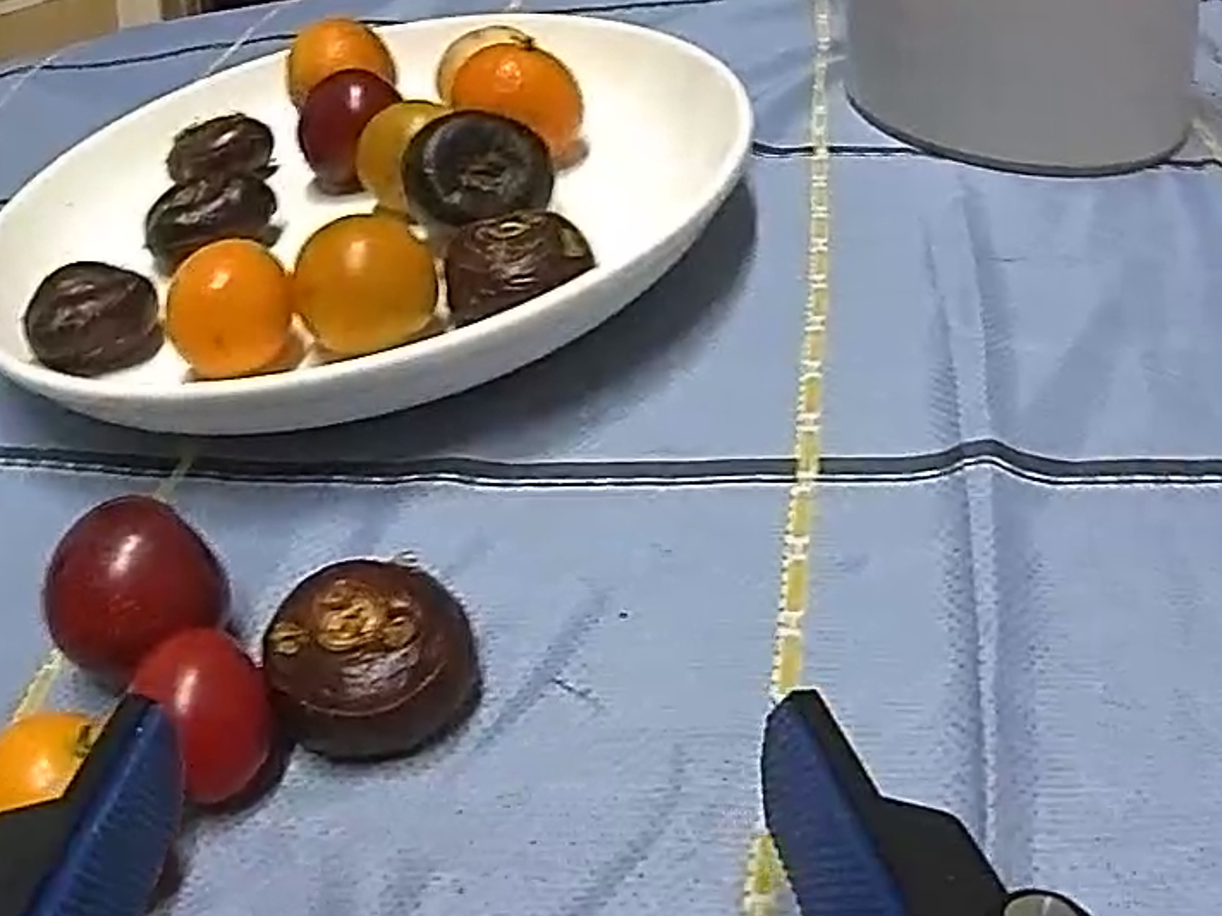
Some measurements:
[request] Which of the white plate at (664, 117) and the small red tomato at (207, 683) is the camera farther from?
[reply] Measured from the camera, the farther of the white plate at (664, 117) and the small red tomato at (207, 683) is the white plate.
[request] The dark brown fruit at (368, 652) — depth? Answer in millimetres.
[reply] The distance between the lens and the dark brown fruit at (368, 652) is 189 millimetres.
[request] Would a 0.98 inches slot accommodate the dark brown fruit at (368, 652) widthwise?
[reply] no
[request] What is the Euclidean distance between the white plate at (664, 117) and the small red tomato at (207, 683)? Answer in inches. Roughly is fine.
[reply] Measured point to point, the white plate at (664, 117) and the small red tomato at (207, 683) are 10 inches apart.
